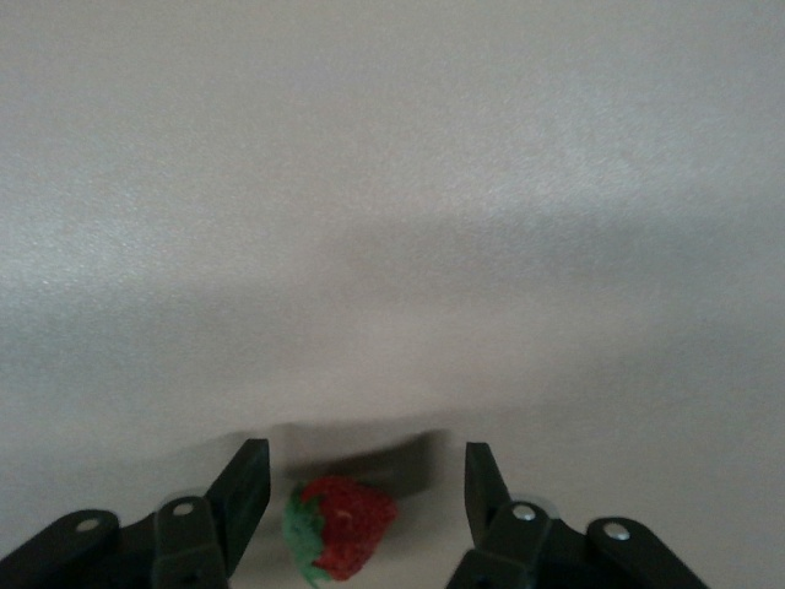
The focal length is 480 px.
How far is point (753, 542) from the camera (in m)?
0.184
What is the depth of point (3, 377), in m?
0.150
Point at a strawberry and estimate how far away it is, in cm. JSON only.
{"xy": [336, 518], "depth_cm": 14.0}
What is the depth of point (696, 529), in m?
0.181
